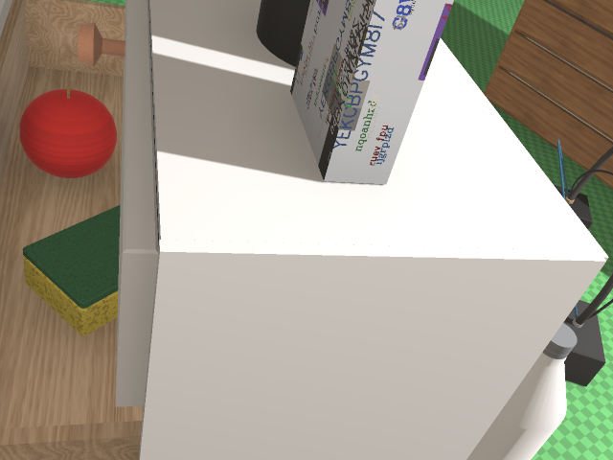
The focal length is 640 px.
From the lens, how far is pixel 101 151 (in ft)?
1.689

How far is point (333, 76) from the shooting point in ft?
0.824

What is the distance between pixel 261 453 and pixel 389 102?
0.589 feet

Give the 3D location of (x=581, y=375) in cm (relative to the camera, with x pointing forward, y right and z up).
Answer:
(90.8, 39.8, -21.0)

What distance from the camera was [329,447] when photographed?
31.9 centimetres

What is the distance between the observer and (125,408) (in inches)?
15.34

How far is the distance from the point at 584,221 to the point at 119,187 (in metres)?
0.859

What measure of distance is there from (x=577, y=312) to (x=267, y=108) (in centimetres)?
77.6

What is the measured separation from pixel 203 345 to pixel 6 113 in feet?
1.256

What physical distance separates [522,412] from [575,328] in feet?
1.415

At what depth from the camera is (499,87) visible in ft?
5.101

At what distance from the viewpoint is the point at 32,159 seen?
1.677 ft

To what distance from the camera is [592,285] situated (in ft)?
3.648

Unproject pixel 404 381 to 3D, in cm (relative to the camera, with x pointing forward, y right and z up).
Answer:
(29.2, 4.5, -7.0)

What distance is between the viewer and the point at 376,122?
0.806ft

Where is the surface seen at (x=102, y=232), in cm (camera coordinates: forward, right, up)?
(45.1, -14.2, -0.2)

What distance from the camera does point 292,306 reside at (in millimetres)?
241
